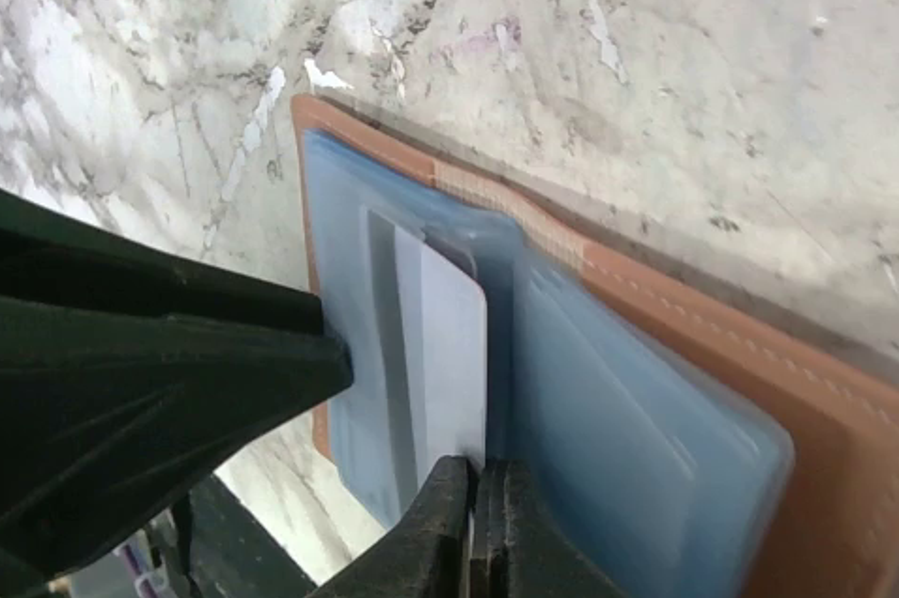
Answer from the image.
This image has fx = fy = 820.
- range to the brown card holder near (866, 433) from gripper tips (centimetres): 6.8
